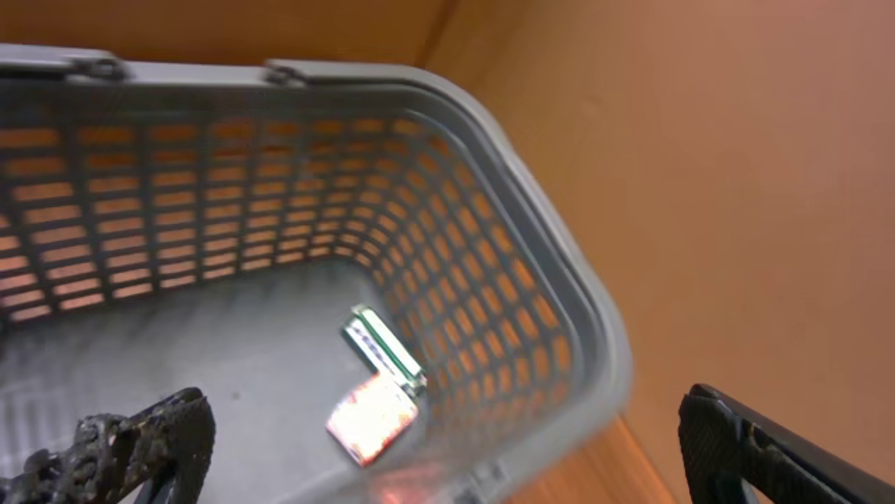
Input: Depth reading at the small packet seen at (374, 413) in cm?
Output: around 43.5 cm
Input: To grasp the small packet seen at (374, 413), what opening width is needed in cm?
Output: around 7.4 cm
